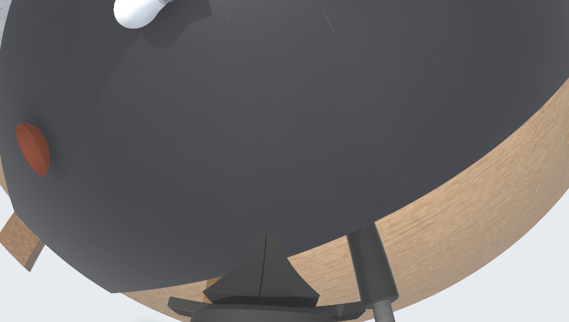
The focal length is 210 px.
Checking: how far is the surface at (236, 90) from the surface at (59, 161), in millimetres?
270 mm or so.
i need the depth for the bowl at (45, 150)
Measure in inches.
The depth is 5.4 in.
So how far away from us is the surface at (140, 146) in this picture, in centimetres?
It's roughly 16.0 cm from the lens.
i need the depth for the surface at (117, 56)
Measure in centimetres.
Approximately 11.3 cm.
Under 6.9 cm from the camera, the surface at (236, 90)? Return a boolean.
false
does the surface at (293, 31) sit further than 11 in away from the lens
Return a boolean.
false
